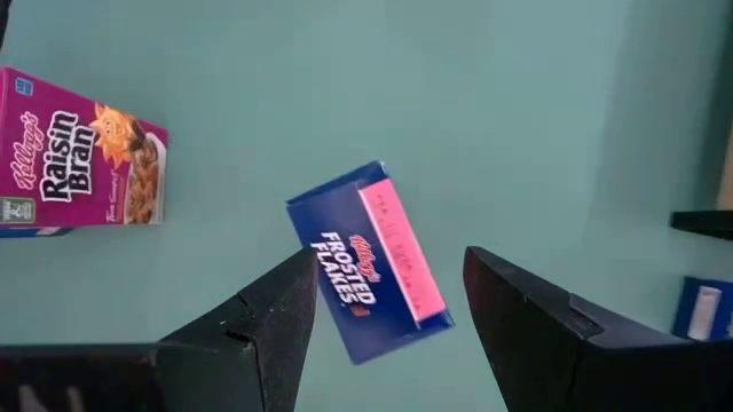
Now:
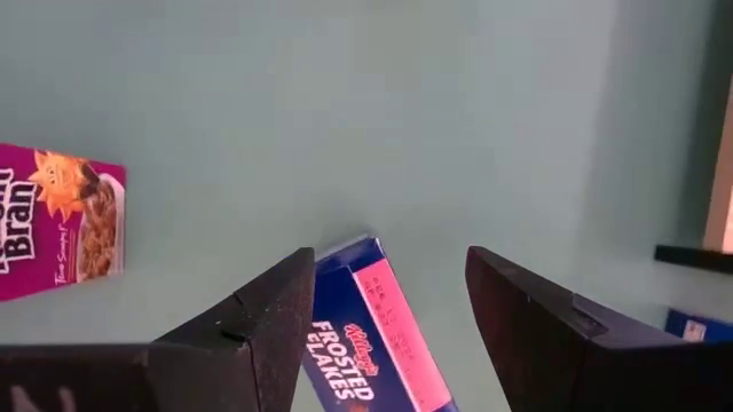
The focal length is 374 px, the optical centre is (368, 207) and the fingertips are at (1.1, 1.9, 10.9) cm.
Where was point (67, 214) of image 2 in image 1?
[118, 162]
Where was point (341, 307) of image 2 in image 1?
[348, 221]
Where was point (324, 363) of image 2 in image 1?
[331, 269]
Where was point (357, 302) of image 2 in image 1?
[363, 216]
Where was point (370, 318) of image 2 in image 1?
[374, 231]
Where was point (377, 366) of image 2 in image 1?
[378, 274]
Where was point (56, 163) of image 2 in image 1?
[112, 116]
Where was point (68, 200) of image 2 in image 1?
[119, 150]
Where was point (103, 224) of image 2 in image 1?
[147, 177]
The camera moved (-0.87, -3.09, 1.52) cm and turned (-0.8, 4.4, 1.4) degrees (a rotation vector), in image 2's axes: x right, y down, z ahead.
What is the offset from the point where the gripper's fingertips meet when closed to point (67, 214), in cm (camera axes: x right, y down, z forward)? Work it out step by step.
Match in image 1: (118, 162)
Lens distortion: small
Corrected for the turn = (118, 162) rotated by (0.8, -4.4, -1.4) degrees = (72, 161)
Parallax in y = 161 - 214 = -53 px
Pixels from centre = 161 - 207 = -46 px
Depth = (focal length × move down - pixels from centre × move ahead) / parallax = (374 × (-3.09) - (-46) × 1.52) / (-53) = (-1155.66 - (-69.92)) / (-53) = -1085.74 / (-53) = 20.5 cm
Right of the camera ≈ -16.7 cm
Down from the camera ≈ 0.4 cm
From the fingertips = (right, down, depth) - fingertips = (-16.7, 0.4, 20.5) - (1.1, 1.9, 10.9) = (-17.8, -1.5, 9.6) cm
Between the fingers? no
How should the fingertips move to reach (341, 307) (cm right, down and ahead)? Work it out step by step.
Match in image 1: (348, 221)
Lens distortion: small
Corrected for the turn = (348, 221) rotated by (0.8, -4.4, -1.4) degrees = (319, 217)
Parallax in y = 217 - 307 = -90 px
Pixels from centre = 217 - 207 = 10 px
Depth = (focal length × move down - pixels from centre × move ahead) / parallax = (374 × (-3.09) - 10 × 1.52) / (-90) = (-1155.66 - 15.2) / (-90) = -1170.86 / (-90) = 13.0 cm
Right of the camera = (x - centre x) × depth / focal length = (341 - 368) × 13.0 / 374 = -0.9 cm
Down from the camera = (y - centre y) × depth / focal length = (307 - 207) × 13.0 / 374 = 3.5 cm
From the fingertips = (right, down, depth) - fingertips = (-0.9, 3.5, 13.0) - (1.1, 1.9, 10.9) = (-2.0, 1.6, 2.1) cm
Between the fingers? no
